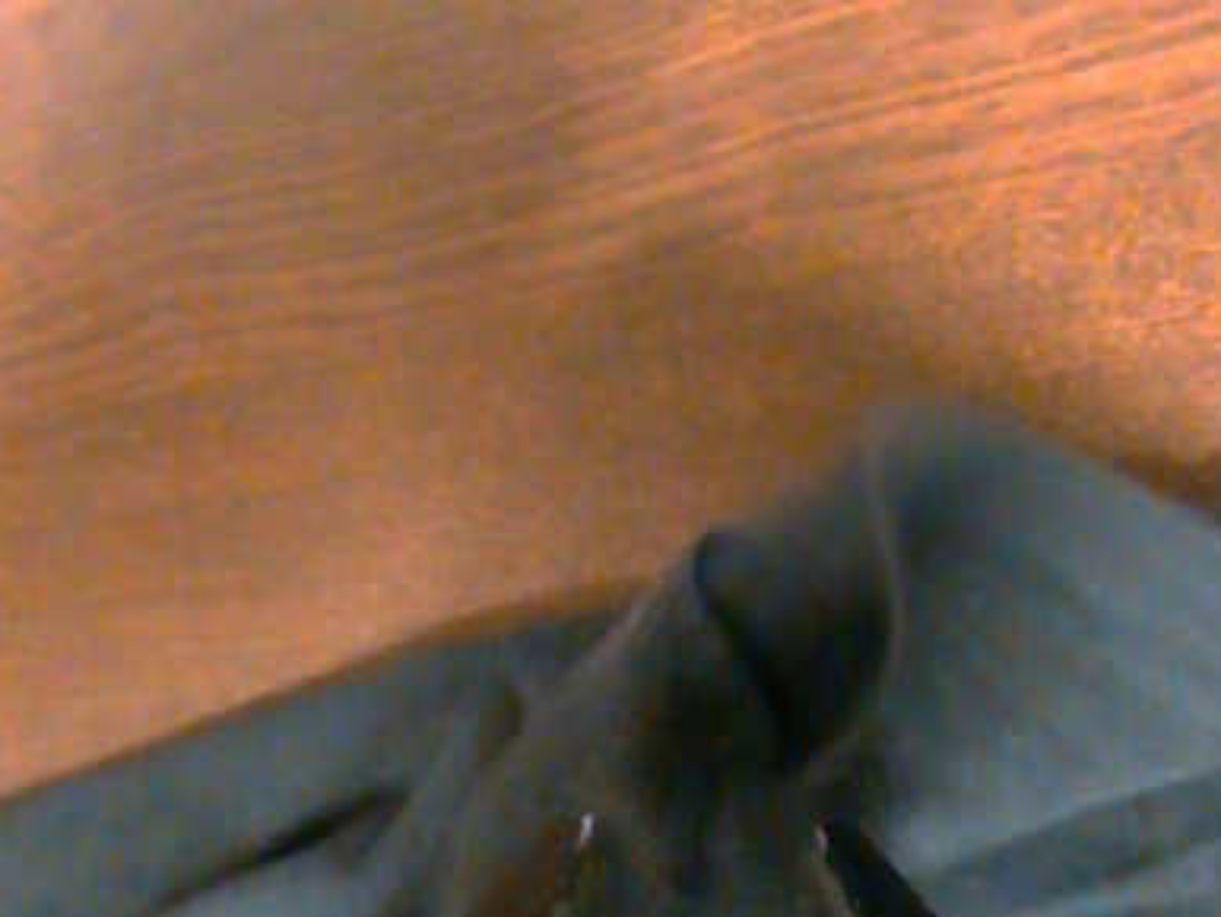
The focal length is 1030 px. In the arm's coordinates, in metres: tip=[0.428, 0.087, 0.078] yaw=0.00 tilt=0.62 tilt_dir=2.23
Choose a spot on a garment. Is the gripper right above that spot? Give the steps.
Garment: pixel (1140, 705)
Spot straight below the gripper: (892, 729)
Error right in the picture ≈ 0.037 m
Error up in the picture ≈ 0.006 m
Picture right, in the arm's axes = (cos(yaw), sin(yaw)) = (cos(0.00), sin(0.00)) = (1.000, 0.000)
Picture up, in the arm's axes = (-sin(yaw), cos(yaw)) = (0.000, 1.000)
Move = error right * picture right + error up * picture up = 0.037 * (1.000, 0.000) + 0.006 * (0.000, 1.000) = (0.037, 0.006) m
Target = tip + move = (0.428, 0.087) + (0.037, 0.006) = (0.465, 0.093) m
Distance to move = sqrt(0.037^2 + 0.006^2) = 0.037 m
Lined up (within 0.02 m)? 0.037 >= 0.02, so no
